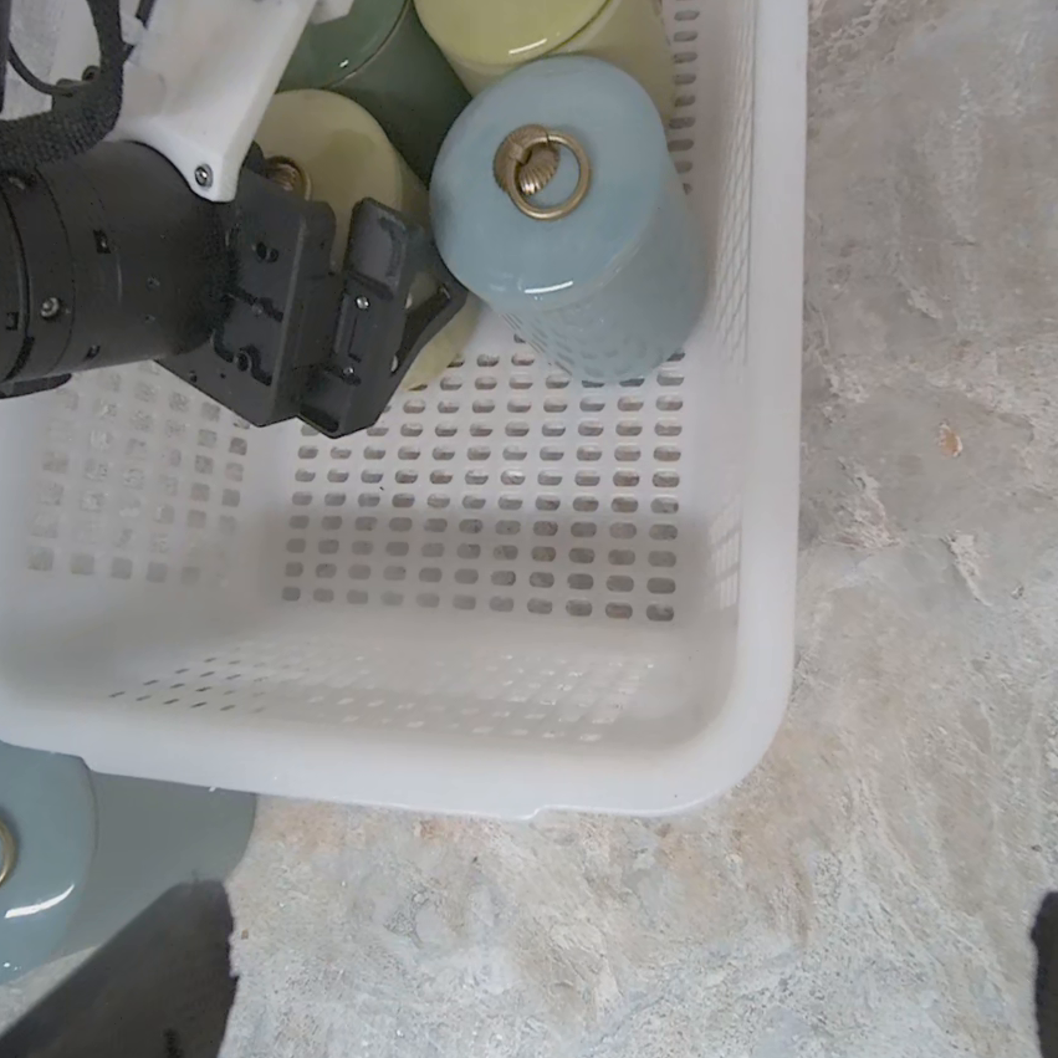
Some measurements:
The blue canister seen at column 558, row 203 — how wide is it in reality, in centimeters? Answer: approx. 7.6cm
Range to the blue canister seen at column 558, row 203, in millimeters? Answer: approx. 253mm
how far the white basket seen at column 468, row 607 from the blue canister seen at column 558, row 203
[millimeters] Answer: approx. 162mm
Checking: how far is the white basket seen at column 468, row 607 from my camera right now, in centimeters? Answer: approx. 33.9cm
